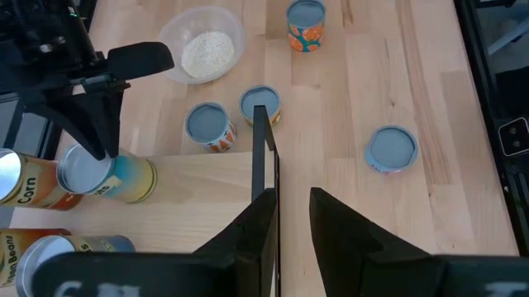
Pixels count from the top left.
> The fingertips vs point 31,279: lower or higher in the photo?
higher
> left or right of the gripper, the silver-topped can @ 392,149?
right
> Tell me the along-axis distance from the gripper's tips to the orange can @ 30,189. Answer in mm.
185 mm
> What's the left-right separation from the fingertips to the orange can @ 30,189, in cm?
29.5 cm to the left
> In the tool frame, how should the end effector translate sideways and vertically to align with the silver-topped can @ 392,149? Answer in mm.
164 mm to the right / 70 mm down
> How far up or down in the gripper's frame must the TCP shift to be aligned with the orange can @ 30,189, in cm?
9.6 cm down
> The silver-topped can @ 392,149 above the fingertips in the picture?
yes
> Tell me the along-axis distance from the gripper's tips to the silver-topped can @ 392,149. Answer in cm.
25.5 cm
